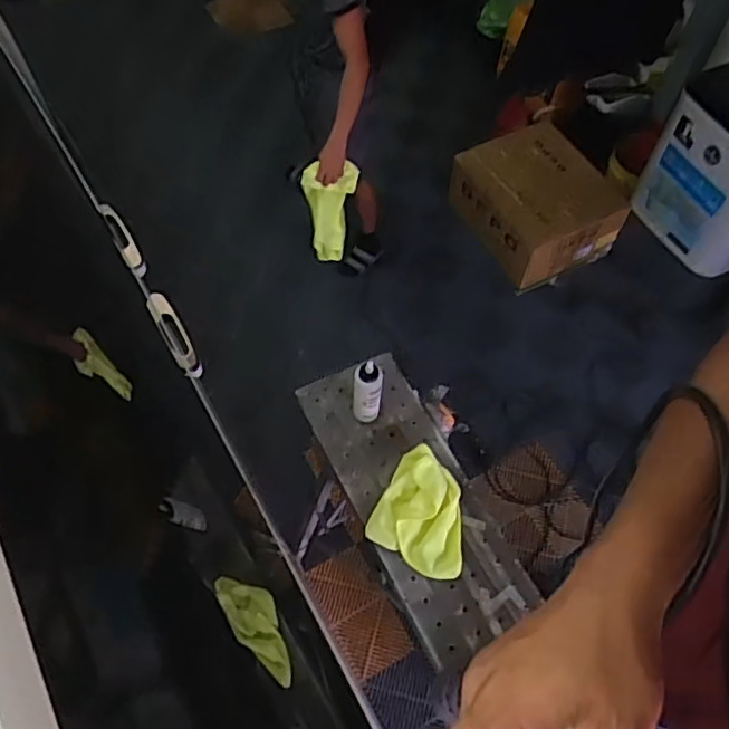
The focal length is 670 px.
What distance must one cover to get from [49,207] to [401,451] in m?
0.92

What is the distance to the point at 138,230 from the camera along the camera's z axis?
91.04 inches

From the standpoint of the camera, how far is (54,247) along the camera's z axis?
4.717ft

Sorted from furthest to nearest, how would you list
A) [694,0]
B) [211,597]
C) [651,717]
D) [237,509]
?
[694,0]
[237,509]
[211,597]
[651,717]

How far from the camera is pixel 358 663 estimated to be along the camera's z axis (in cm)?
199.2

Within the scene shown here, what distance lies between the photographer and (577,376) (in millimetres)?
2270

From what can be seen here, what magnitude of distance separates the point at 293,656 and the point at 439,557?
338mm

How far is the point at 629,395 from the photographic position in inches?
89.60

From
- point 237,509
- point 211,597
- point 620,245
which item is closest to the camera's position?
point 211,597

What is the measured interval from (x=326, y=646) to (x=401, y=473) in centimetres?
36.0

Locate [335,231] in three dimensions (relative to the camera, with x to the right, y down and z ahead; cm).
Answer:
(-8.5, -39.1, 200.0)

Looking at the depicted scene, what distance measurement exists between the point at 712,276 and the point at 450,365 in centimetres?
93.8

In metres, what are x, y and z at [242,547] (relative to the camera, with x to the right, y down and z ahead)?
(-0.227, 0.342, 1.245)

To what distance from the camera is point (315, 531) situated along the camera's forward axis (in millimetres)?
1984

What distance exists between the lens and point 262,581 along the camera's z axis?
1.21 m

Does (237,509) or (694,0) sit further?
(694,0)

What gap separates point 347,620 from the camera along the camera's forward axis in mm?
2033

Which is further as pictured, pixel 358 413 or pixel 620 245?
pixel 620 245

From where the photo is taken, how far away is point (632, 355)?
7.356 feet

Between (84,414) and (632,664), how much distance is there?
1.36 m

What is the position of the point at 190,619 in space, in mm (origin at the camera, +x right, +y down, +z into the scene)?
(-289, 422, 1102)

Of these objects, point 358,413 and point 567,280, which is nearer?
point 358,413

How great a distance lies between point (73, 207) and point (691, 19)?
2.01 metres
